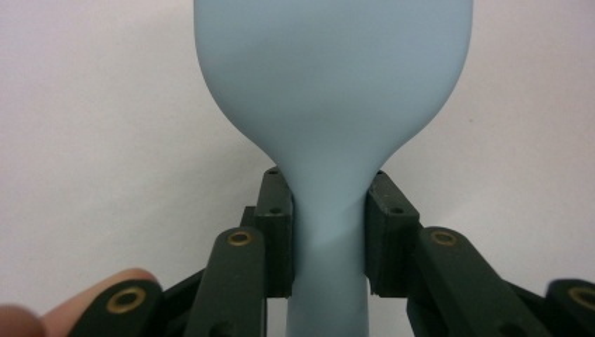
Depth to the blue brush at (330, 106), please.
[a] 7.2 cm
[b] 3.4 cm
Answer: a
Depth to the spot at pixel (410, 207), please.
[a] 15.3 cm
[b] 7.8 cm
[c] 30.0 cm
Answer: b
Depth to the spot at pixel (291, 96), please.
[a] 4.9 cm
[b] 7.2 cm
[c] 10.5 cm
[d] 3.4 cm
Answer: b
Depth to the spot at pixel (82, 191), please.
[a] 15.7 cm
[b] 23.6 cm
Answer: a
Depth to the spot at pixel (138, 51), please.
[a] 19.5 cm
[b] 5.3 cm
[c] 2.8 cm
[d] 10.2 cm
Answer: a
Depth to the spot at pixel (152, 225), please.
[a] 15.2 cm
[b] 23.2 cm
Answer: a
